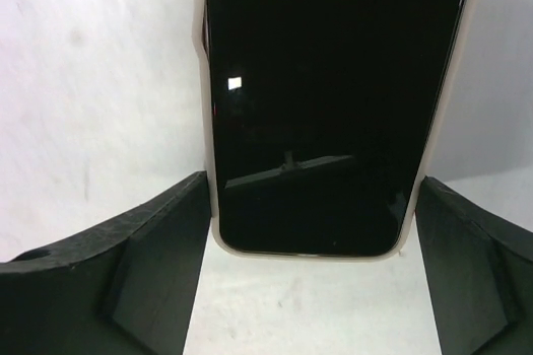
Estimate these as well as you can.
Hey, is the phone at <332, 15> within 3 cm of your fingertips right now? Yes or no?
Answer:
No
